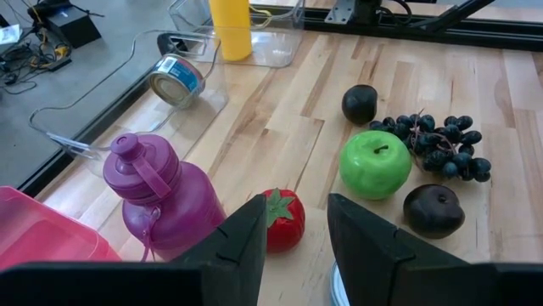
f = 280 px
The side-to-side move that centers the gripper on the purple bottle at [172, 208] is 83 millimetres left.
The along-axis distance from the fingertips to the purple bottle at [172, 208] works out to 74 millimetres.
Distance from the fingertips to the tomato at [285, 208]: 175 millimetres.
